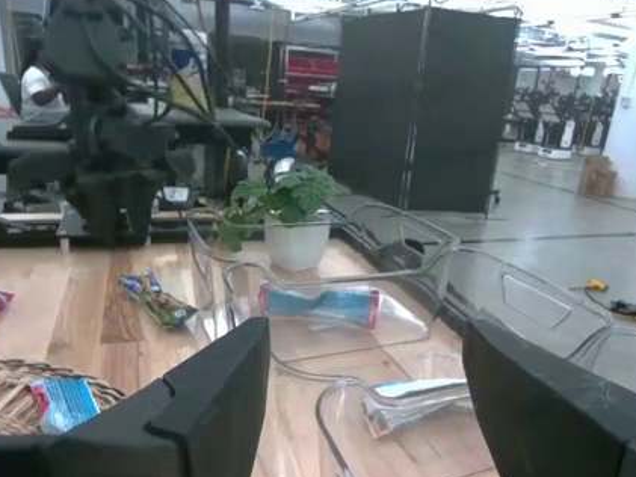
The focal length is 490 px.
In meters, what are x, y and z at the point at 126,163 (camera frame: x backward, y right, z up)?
(-0.482, -0.187, 0.073)

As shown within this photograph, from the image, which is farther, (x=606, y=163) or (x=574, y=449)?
(x=606, y=163)

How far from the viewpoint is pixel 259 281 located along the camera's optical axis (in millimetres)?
516

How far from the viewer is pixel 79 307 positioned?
20.58 inches

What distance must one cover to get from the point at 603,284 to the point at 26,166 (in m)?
3.19

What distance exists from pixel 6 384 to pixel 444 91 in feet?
11.89

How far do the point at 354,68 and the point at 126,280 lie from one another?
3.76 meters

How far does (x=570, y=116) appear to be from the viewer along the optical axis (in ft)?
15.47

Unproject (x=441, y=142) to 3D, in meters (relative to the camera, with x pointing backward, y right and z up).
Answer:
(-3.712, 0.938, 0.724)

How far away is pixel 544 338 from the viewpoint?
1.318 ft

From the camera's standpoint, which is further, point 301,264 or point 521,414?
point 301,264

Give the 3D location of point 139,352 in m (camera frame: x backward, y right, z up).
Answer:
(-0.448, -0.164, -0.105)

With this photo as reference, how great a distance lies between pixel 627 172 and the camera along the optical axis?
4233 millimetres

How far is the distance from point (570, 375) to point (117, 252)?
0.69m

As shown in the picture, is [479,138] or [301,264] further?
[479,138]

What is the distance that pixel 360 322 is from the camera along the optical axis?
52.5cm

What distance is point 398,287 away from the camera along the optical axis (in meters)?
0.64

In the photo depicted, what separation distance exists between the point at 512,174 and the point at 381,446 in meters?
5.08

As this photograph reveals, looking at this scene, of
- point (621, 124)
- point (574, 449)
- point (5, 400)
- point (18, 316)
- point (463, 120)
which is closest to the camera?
point (574, 449)

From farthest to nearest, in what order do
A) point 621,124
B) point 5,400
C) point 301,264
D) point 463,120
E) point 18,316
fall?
point 621,124, point 463,120, point 301,264, point 18,316, point 5,400

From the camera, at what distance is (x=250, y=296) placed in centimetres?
50.9

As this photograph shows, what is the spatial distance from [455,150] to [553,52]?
5.951ft

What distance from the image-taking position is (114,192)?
1.621ft
